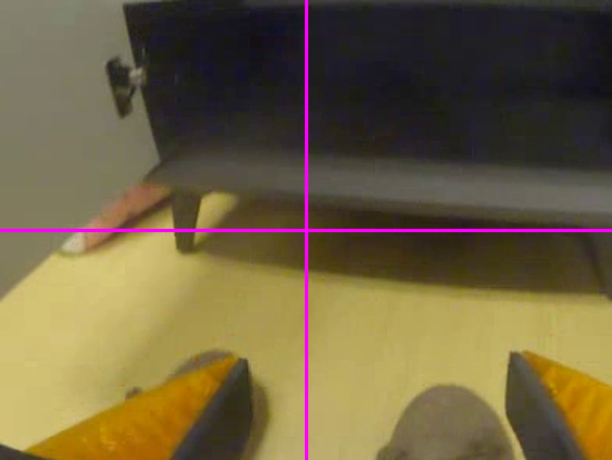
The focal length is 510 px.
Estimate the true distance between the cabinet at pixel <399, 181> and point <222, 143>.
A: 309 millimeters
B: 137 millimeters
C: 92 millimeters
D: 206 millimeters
D
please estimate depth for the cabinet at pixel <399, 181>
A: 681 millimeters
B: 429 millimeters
B
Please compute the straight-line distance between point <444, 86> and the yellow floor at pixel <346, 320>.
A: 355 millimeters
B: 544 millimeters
A
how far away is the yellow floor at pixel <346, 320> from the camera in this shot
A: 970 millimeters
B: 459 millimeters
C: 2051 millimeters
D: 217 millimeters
B
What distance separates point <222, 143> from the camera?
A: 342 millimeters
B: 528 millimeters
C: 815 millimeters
B
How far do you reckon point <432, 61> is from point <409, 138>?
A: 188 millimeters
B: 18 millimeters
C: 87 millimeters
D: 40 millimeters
A
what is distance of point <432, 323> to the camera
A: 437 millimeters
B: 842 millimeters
A
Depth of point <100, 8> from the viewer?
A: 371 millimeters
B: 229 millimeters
A
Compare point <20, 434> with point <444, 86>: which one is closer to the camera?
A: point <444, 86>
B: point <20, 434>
B
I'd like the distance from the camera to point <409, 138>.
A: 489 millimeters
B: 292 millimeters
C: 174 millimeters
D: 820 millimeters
A
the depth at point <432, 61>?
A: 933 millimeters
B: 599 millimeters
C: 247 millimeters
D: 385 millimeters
B
